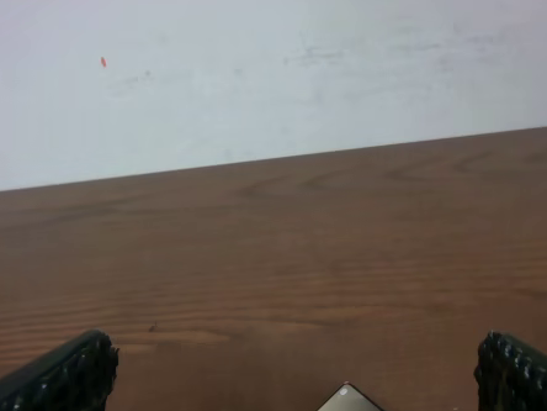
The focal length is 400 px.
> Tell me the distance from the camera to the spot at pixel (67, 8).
20.4 in
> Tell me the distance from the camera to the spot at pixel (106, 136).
23.5 in
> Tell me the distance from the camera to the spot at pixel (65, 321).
14.2 in
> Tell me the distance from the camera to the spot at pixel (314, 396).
10.4 in
